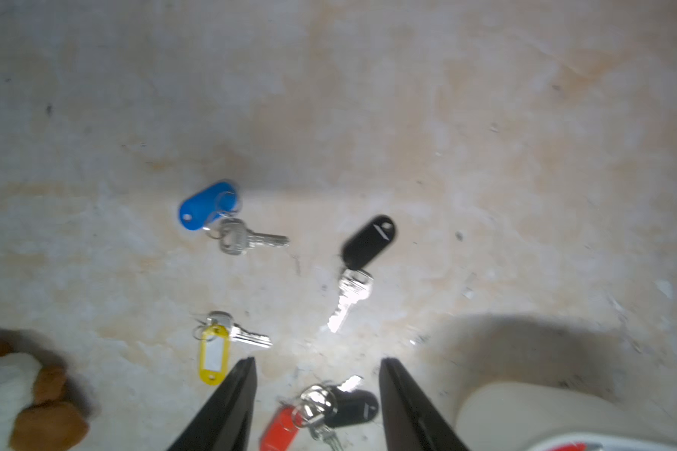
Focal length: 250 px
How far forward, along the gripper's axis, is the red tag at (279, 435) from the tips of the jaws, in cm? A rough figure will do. 5 cm
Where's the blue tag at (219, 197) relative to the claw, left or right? left
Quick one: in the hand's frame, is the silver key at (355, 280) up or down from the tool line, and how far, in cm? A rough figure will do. down: 4 cm
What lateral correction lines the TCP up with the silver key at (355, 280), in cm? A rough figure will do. right: 2 cm
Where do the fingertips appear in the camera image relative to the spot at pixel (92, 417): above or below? above
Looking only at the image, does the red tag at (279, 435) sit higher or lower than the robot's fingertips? lower
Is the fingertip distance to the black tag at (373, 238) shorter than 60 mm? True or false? false
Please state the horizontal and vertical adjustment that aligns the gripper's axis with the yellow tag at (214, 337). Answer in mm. left: 89 mm, then down: 77 mm
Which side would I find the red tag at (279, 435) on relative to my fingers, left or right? left
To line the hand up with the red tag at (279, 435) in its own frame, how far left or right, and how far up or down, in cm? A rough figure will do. left: 4 cm, then down: 15 cm
